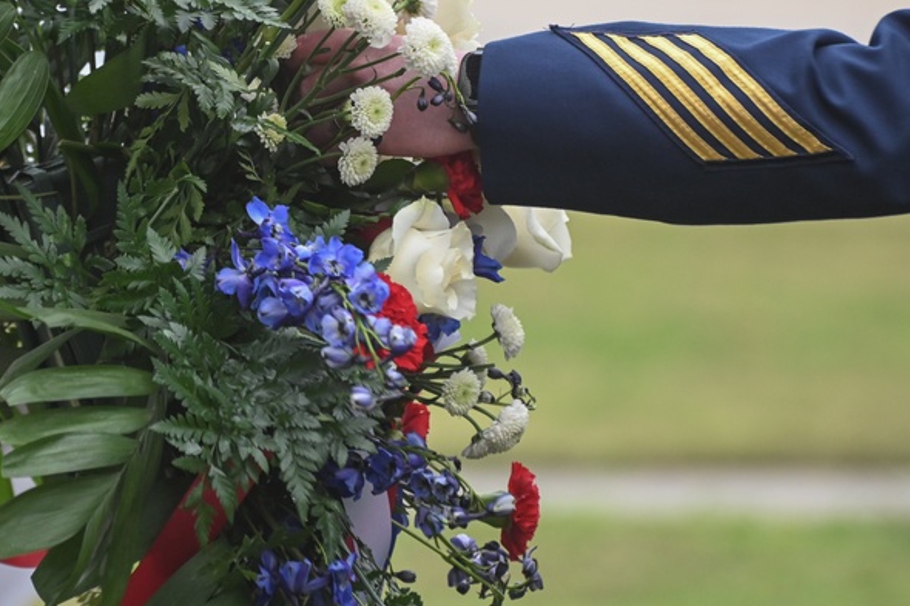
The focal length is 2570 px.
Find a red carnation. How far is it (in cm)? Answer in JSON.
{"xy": [406, 319], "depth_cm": 156.8}
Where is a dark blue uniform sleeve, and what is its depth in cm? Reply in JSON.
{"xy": [736, 117], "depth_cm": 179.7}
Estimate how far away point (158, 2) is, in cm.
161.5
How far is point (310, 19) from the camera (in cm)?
167.0
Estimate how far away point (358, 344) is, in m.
1.55
